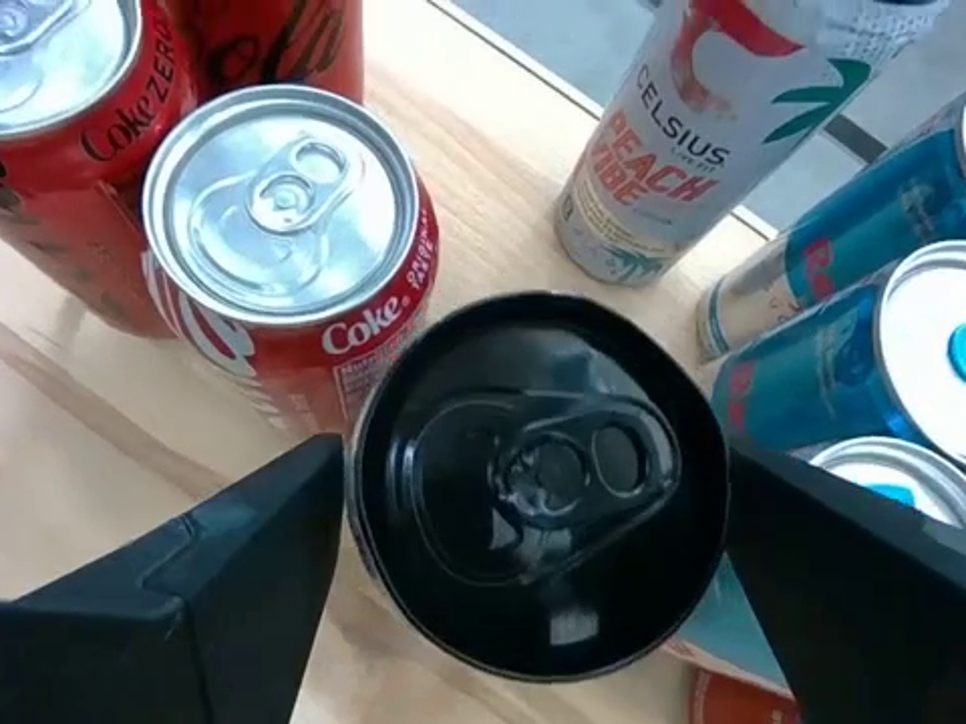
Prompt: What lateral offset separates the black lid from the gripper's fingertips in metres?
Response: Left by 0.003 meters

